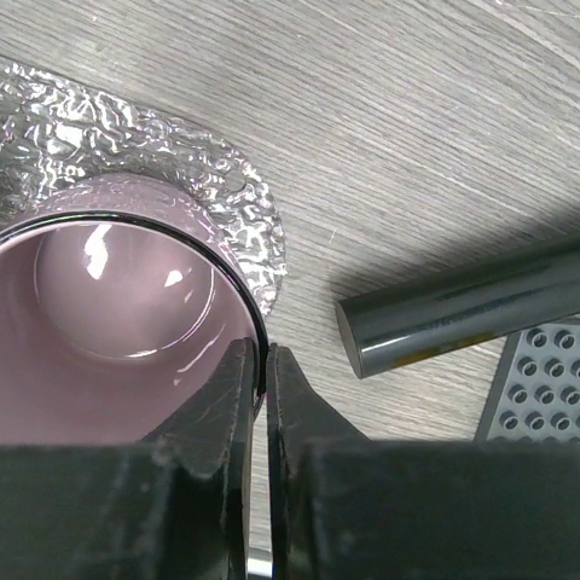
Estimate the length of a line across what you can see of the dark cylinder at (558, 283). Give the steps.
Actual span ≈ 3.4 cm
Endpoints: (546, 241), (568, 316)
Span in pixels = √((568 - 546)² + (316 - 241)²) = 78 px
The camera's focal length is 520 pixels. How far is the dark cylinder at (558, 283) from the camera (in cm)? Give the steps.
Depth = focal length · actual span / span in pixels = 520 · 3.4 / 78 = 22.7 cm
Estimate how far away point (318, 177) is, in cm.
22.1
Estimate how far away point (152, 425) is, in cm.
18.1
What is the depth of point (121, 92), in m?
0.197
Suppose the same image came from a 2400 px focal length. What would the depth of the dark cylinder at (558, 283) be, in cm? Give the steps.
Depth = focal length · actual span / span in pixels = 2400 · 3.4 / 78 = 104.6 cm
